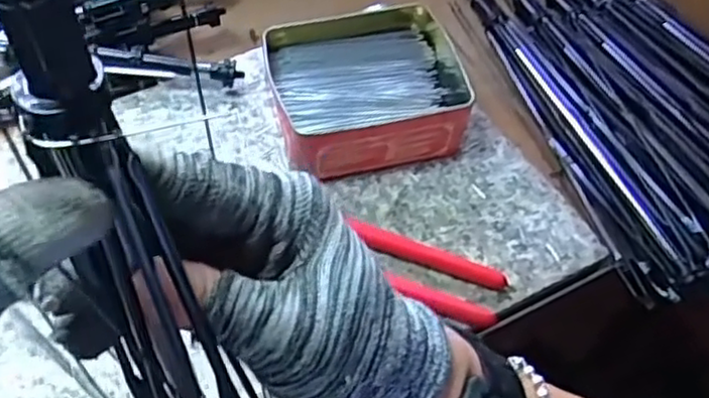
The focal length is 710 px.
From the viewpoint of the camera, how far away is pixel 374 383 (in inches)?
8.97

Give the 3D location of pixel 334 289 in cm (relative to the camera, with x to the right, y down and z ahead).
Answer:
(-0.7, 2.8, 21.6)

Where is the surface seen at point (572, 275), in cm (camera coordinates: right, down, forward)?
(12.9, 4.6, 44.1)

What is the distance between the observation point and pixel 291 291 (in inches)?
8.44

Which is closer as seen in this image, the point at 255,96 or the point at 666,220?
the point at 666,220

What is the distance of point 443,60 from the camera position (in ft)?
1.613

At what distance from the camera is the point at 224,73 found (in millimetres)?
479

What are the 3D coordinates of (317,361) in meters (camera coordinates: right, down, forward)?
(-0.011, 0.048, 0.209)

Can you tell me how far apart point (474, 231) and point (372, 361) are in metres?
0.237

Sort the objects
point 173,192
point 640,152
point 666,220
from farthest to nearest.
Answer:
point 640,152, point 666,220, point 173,192

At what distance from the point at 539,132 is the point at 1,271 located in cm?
43.7

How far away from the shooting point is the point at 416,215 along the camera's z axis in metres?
0.451

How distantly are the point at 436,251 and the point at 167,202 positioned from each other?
0.849 ft

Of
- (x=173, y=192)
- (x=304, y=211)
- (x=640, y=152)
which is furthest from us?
(x=640, y=152)

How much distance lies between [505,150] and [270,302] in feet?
1.023

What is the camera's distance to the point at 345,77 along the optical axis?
480 millimetres

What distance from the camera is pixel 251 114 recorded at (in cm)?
48.6

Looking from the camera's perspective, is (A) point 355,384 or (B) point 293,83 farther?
(B) point 293,83

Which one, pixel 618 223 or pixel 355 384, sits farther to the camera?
pixel 618 223

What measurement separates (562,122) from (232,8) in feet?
0.902

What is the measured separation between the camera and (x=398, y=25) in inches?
20.14

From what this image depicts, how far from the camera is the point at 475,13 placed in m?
0.592

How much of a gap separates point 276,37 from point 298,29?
0.052 ft
